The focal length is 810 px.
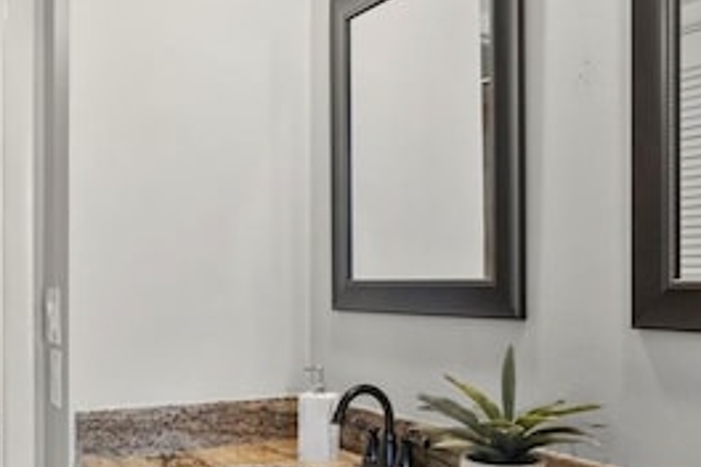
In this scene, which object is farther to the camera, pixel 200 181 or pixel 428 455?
pixel 200 181

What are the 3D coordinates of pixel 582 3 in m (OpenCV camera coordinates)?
(0.36, -0.36, 1.31)

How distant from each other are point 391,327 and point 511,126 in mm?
529

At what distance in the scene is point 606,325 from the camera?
1.24 meters

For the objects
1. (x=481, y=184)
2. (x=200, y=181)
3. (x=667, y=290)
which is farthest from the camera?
(x=200, y=181)

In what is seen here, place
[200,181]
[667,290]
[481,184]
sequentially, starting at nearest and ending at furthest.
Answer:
1. [667,290]
2. [481,184]
3. [200,181]

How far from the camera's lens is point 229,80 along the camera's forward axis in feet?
6.21

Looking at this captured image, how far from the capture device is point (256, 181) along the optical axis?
1.93 meters

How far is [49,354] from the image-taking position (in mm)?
1802

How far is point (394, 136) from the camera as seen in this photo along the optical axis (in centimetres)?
175

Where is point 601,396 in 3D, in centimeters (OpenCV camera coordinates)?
(38, 25, 124)

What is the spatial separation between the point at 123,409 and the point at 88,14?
2.77ft

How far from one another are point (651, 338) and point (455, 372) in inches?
17.8

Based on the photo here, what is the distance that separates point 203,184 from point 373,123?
0.41 m

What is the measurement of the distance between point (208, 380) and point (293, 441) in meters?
0.25

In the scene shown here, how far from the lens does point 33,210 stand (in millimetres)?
1881

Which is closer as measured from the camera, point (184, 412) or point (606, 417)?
point (606, 417)

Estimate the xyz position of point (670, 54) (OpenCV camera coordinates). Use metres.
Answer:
(0.44, -0.24, 1.16)

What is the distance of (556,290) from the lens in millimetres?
1341

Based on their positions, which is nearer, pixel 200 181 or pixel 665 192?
pixel 665 192

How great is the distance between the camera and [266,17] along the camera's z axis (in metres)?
1.97

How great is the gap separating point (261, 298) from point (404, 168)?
0.48 metres

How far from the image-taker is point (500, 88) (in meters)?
1.44
